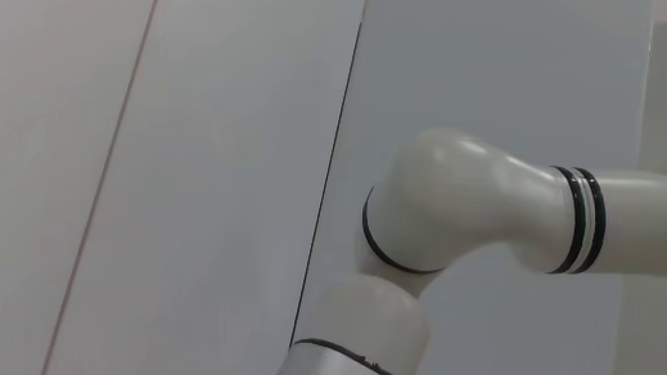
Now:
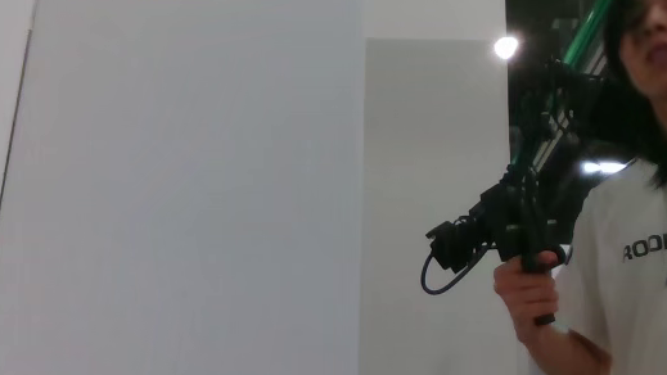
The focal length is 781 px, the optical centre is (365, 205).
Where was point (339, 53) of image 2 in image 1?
[625, 33]
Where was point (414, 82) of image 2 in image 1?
out of view
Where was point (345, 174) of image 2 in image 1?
[620, 146]
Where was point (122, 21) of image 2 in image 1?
[432, 12]
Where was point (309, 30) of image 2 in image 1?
[596, 13]
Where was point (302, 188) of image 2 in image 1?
[577, 157]
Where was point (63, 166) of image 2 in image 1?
[378, 133]
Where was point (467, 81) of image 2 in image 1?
out of view
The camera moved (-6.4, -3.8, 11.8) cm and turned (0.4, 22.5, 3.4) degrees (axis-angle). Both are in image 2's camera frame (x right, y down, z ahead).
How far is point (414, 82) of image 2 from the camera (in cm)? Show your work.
Same point in image 1: out of view, so can't triangulate
Depth by eye ~ 201.0 cm
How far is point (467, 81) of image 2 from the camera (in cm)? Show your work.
Same point in image 1: out of view, so can't triangulate
Depth by eye ~ 201.4 cm
